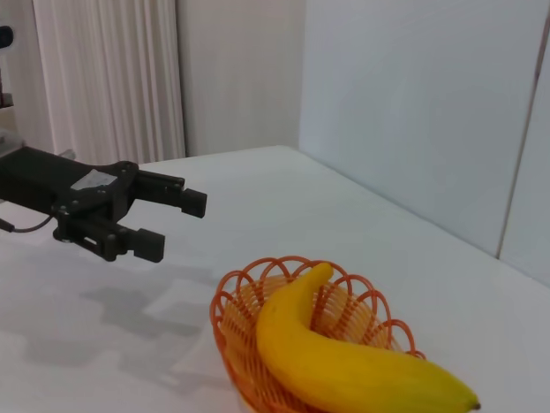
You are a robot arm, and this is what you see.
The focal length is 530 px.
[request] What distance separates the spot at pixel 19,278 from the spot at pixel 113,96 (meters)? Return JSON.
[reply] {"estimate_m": 1.055}
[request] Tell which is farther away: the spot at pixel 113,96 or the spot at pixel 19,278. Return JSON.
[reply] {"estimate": "spot at pixel 113,96"}
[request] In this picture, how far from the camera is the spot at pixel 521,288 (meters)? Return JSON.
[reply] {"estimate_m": 0.464}
